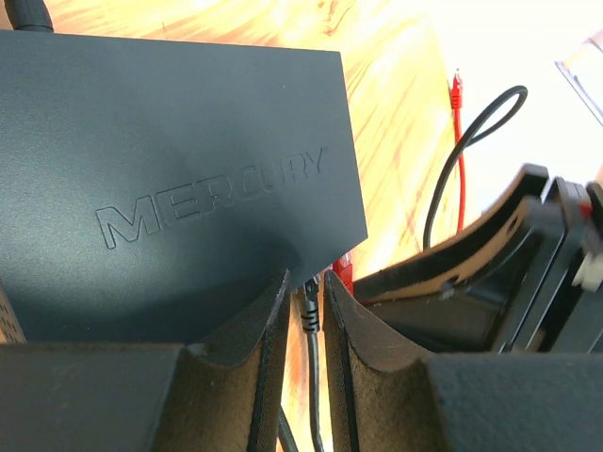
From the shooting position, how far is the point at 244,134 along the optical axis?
13.3 cm

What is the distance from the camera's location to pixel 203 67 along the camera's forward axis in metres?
0.12

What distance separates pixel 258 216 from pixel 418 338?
9.3cm

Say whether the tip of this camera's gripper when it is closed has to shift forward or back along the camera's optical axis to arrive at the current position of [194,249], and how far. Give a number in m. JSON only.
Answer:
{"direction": "back", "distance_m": 0.031}

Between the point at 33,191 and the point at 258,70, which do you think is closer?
the point at 33,191

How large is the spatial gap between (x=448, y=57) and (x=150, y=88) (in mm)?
369

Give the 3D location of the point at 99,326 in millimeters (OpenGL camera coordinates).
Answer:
(-55, -26, -96)

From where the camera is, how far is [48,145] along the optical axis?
0.09 m

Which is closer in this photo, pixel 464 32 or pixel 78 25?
pixel 78 25

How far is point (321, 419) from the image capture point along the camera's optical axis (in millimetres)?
216

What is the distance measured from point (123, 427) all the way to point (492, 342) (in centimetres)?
14.4

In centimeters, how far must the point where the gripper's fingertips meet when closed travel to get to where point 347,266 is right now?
7.8

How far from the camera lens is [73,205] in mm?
90

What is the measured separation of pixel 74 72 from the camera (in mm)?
89

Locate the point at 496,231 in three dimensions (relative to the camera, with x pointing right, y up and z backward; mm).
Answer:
(88, -1, -170)

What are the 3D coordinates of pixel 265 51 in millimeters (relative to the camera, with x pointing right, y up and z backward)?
(-16, 68, -141)

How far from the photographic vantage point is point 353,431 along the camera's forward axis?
0.209 ft

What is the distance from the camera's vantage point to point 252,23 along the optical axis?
0.561ft

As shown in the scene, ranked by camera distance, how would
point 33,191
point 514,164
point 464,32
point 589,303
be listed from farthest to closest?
point 514,164, point 464,32, point 589,303, point 33,191

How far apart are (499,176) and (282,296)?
0.50 m

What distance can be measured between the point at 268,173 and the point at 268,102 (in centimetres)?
2.8

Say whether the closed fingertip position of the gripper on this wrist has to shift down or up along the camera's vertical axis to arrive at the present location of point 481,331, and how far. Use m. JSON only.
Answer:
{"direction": "down", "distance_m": 0.022}

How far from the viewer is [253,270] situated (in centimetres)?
13.9

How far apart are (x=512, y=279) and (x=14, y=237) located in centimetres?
14.5

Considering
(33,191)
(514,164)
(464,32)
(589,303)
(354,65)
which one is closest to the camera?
(33,191)

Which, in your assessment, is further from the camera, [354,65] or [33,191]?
[354,65]

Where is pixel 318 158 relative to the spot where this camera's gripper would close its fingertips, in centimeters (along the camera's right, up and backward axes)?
(0.6, 5.3, -2.1)
